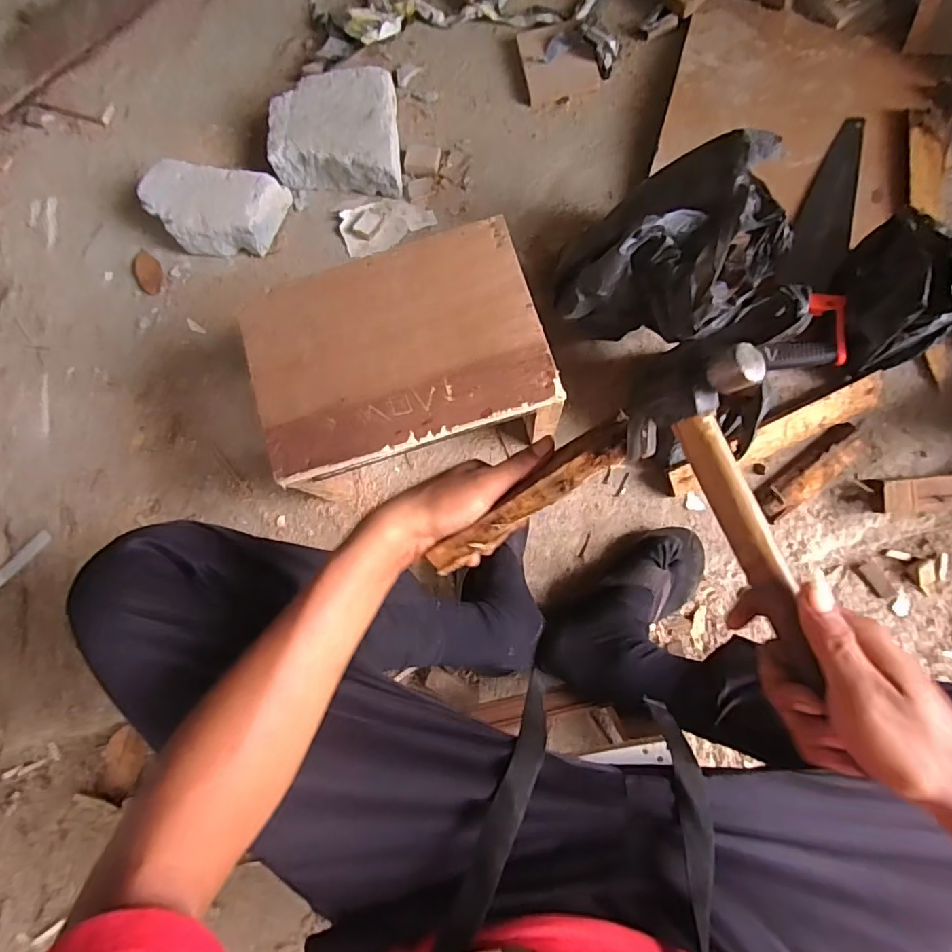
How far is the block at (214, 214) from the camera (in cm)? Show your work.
Opposite edges: (136, 190), (288, 213)
Physical size ≈ 24.4 cm
Size in pixels = √((288 − 136)² + (213 − 190)²) = 154 px
Focal length ≈ 530 px
Distance from the camera = focal length × physical size / size in pixels = 530 × 24.4 / 154 = 84.0 cm
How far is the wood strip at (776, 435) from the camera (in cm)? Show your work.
Opposite edges: (670, 487), (883, 386)
Physical size ≈ 31.8 cm
Size in pixels = √((883 − 670)² + (487 − 386)²) = 236 px
Distance from the camera = focal length × physical size / size in pixels = 530 × 31.8 / 236 = 71.4 cm
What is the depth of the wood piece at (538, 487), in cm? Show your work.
Opposite edges: (430, 565), (625, 429)
Physical size ≈ 17.4 cm
Size in pixels = √((625 − 430)² + (565 − 429)²) = 238 px
Distance from the camera = focal length × physical size / size in pixels = 530 × 17.4 / 238 = 38.7 cm
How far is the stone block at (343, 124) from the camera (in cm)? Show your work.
Opposite edges: (267, 132), (398, 132)
Physical size ≈ 21.0 cm
Size in pixels = 398 − 267 = 131 px
Distance from the camera = focal length × physical size / size in pixels = 530 × 21.0 / 131 = 85.0 cm
